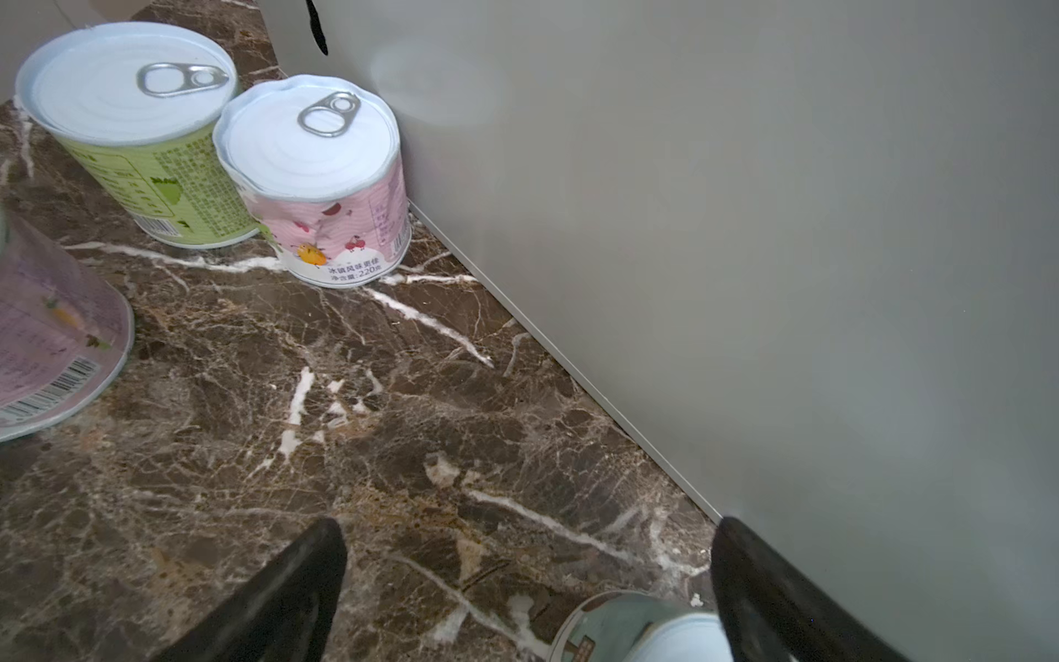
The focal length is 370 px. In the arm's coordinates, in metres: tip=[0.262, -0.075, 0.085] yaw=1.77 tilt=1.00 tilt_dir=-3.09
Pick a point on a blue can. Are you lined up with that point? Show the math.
Blue can: at (630, 630)
Spot straight below the gripper: (482, 550)
Error right in the picture ≈ 0.043 m
Error up in the picture ≈ -0.022 m
Picture right, in the arm's axes = (cos(yaw), sin(yaw)) = (cos(1.77), sin(1.77)) = (-0.198, 0.980)
Picture up, in the arm's axes = (-sin(yaw), cos(yaw)) = (-0.980, -0.198)
Move = error right × picture right + error up × picture up = 0.043 × (-0.198, 0.980) + (-0.022) × (-0.980, -0.198) = (0.013, 0.046) m
New position = tip + move = (0.262, -0.075) + (0.013, 0.046) = (0.275, -0.029) m
Length of the move = √(0.013² + 0.046²) = 0.048 m
Lined up (within 0.02 m)? 0.048 ≥ 0.02, so no
